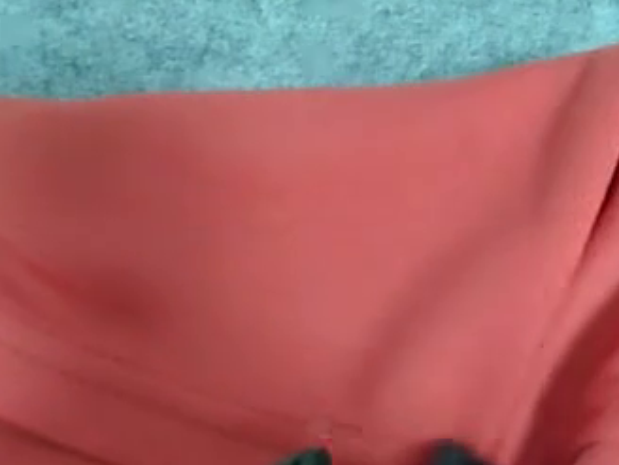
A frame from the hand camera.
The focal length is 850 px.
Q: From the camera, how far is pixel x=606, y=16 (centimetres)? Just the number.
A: 17.9
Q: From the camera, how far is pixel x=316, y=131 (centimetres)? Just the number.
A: 15.5
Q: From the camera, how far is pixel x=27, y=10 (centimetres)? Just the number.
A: 20.4
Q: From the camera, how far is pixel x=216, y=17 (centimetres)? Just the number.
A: 19.5
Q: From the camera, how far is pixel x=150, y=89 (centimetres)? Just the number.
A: 18.9
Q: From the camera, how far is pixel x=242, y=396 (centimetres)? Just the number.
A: 14.1
